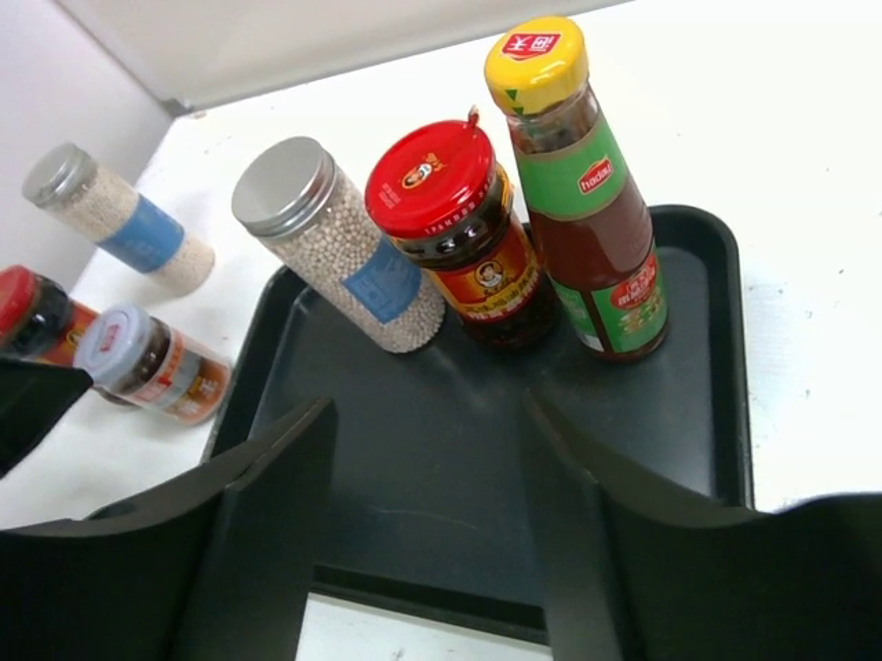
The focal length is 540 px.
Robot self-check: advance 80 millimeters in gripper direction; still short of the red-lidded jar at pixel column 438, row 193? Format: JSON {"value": true}
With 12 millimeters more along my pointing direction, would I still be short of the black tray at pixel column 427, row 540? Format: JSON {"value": true}
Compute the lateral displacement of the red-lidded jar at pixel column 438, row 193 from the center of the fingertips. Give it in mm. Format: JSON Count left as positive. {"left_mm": -4}
